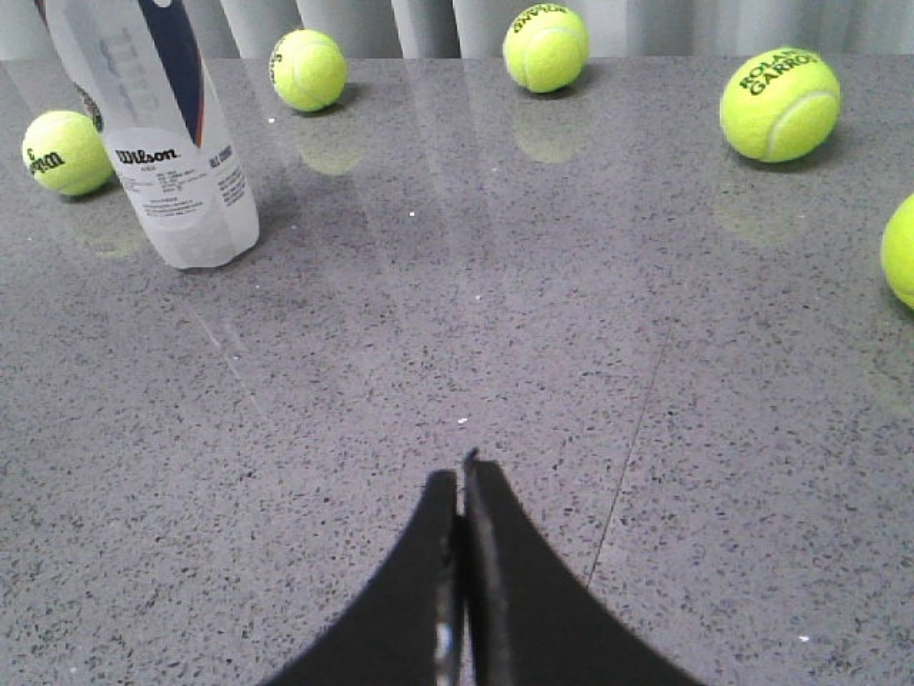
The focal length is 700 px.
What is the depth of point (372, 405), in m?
0.341
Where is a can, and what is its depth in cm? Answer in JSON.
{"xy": [164, 136], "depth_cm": 39.4}
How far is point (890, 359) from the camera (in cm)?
30.5
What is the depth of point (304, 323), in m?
0.401
